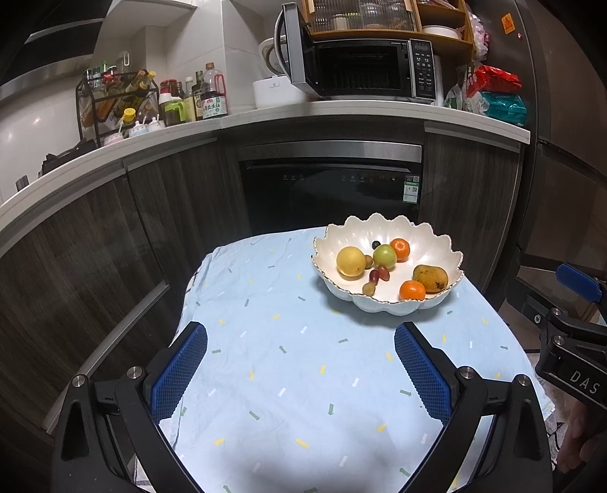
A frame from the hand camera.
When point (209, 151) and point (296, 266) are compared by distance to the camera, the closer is point (296, 266).
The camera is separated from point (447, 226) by 61.6 cm.
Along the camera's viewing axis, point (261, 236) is 61.3 cm out.
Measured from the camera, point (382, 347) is 30.9 cm away.
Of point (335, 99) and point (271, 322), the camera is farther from point (335, 99).
